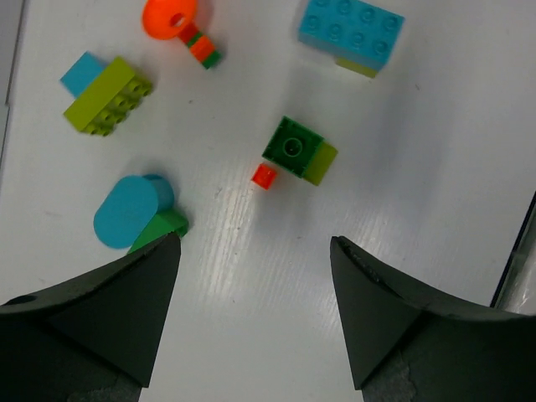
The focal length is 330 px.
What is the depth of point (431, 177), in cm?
25.7
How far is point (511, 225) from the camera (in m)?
0.26
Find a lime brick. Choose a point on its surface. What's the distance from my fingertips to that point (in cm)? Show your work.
Where the fingertips would meet: at (253, 242), depth ~ 14.9 cm
Lime brick: at (324, 157), depth ~ 25.3 cm
Ahead = object depth - fingertip depth = 25.3 - 14.9 = 10.4 cm
Right of the fingertips ~ 5.0 cm
Down from the fingertips ~ -5.3 cm
Distance = sqrt(ahead**2 + right**2 + down**2) = sqrt(10.4**2 + 5.0**2 + (-5.3)**2) = 12.7 cm
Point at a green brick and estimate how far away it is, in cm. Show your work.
Position in the image: (293, 146)
Edge pixels: (273, 136), (313, 158)
Apparent size = sqrt((313 - 273)**2 + (158 - 136)**2) = 46 px
Real size ~ 3.2 cm
Distance = focal length * real size / apparent size = 330 * 3.2 / 46 = 23.0 cm
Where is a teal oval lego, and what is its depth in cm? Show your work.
Position in the image: (138, 197)
Edge pixels: (98, 238), (162, 178)
Apparent size = sqrt((162 - 98)**2 + (238 - 178)**2) = 88 px
Real size ~ 6.8 cm
Distance = focal length * real size / apparent size = 330 * 6.8 / 88 = 25.5 cm
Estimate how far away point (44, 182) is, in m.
0.29
